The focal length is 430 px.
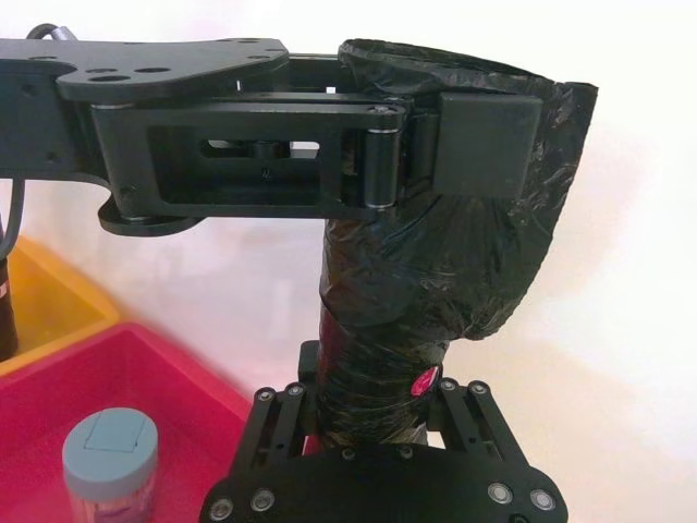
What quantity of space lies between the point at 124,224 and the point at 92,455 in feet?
0.741

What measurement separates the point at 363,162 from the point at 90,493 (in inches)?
9.93

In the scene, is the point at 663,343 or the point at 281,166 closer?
the point at 281,166

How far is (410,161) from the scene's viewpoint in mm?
86

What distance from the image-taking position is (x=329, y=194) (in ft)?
0.268

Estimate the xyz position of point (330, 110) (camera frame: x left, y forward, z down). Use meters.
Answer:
(0.004, 0.075, -0.027)

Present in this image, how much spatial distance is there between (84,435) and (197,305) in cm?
11.6

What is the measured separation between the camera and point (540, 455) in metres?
0.237

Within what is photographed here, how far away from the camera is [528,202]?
9.6cm

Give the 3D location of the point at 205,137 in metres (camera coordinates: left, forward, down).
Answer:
(0.025, 0.073, -0.021)

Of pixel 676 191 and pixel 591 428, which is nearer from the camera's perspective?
pixel 676 191

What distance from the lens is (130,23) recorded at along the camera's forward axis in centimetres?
28.7

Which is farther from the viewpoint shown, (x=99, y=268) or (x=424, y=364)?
(x=99, y=268)

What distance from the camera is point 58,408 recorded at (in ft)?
1.046

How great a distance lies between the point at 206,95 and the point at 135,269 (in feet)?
1.072

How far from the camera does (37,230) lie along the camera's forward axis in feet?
1.352

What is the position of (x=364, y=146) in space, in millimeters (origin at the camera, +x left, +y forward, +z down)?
(-2, 78, -21)

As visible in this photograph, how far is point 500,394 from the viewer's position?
0.780 ft

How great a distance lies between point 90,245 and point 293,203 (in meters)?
0.368

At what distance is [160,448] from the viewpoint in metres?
0.330

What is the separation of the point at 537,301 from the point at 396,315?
13.1 centimetres

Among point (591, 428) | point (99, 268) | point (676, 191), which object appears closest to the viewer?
point (676, 191)

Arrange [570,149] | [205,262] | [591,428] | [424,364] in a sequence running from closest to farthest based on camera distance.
[570,149] → [424,364] → [591,428] → [205,262]
